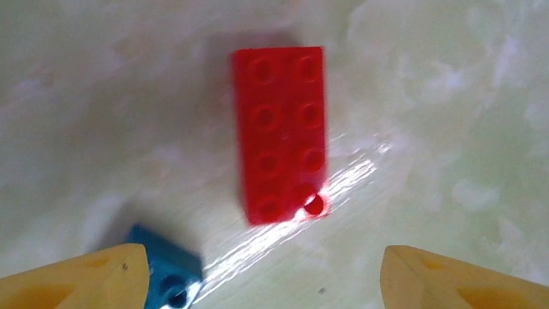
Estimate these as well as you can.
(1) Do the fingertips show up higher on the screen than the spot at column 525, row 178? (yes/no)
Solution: no
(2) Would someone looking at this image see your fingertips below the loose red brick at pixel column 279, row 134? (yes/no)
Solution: yes
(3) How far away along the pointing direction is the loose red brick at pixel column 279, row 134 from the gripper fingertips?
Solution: 4.4 centimeters
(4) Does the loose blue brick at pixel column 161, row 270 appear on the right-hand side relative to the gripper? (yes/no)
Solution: no
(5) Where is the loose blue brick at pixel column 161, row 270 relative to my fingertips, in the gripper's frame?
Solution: left by 3.6 centimeters, then down by 3.6 centimeters, then forward by 1.9 centimeters
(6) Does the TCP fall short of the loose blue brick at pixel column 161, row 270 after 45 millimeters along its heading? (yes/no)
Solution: no
